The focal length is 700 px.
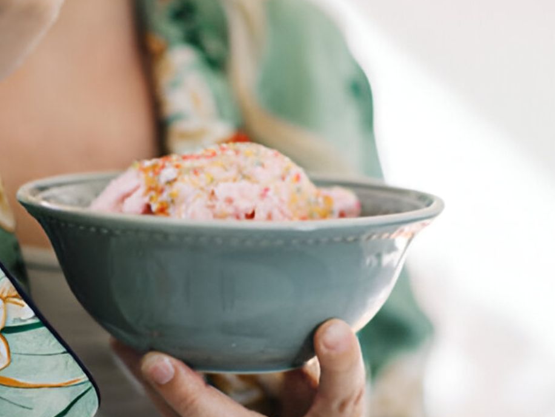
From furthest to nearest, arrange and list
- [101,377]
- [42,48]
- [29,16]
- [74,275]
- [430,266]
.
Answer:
1. [430,266]
2. [42,48]
3. [101,377]
4. [74,275]
5. [29,16]

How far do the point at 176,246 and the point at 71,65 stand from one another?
510 mm

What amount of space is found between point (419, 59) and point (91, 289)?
0.97m

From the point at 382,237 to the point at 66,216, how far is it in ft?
0.57

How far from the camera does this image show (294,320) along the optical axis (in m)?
0.40

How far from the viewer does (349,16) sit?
1.19 meters

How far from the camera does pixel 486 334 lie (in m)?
1.47

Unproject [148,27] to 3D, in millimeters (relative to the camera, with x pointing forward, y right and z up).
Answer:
(823, -155, 217)

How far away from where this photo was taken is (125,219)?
0.36 m

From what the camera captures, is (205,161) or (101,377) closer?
(205,161)

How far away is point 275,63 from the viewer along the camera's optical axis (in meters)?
0.89

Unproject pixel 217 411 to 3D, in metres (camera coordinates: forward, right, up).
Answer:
(0.45, -0.04, -0.13)

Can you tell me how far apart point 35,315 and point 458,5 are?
3.45 ft

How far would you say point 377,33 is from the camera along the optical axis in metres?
1.23

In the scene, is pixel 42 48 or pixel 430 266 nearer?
pixel 42 48

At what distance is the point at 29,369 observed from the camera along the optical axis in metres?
0.38

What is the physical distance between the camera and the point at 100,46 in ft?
2.69

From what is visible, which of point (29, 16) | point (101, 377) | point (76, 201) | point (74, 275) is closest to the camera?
point (29, 16)

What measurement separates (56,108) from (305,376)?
41cm

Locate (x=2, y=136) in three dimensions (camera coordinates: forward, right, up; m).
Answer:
(0.74, -0.30, 0.08)

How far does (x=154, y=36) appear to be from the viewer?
815mm

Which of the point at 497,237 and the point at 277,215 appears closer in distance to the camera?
the point at 277,215

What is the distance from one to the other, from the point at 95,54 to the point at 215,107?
162mm
